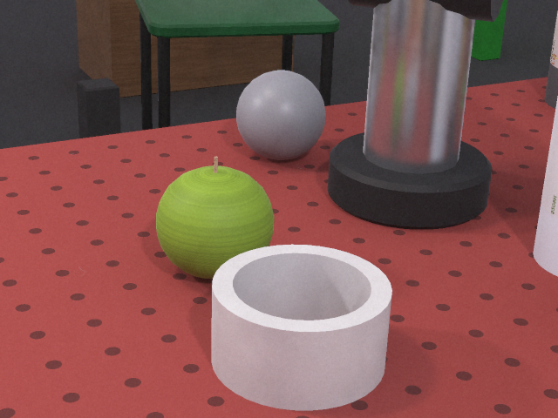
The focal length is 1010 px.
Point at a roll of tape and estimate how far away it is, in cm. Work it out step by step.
Position in the image: (295, 347)
Opposite edges: (212, 326), (388, 329)
Size in pixels = √((388 - 212)² + (329 - 326)²) = 176 px
Actual size ≈ 9.5 cm
Depth = focal length × actual size / size in pixels = 1010 × 9.5 / 176 = 54.5 cm
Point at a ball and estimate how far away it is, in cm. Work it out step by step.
Position in the image: (281, 115)
Opposite edges: (260, 74), (300, 154)
Size in pixels = √((300 - 260)² + (154 - 74)²) = 89 px
Actual size ≈ 7.2 cm
Depth = focal length × actual size / size in pixels = 1010 × 7.2 / 89 = 81.7 cm
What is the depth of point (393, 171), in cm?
74.2
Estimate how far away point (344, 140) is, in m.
0.797
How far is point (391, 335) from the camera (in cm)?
59.9
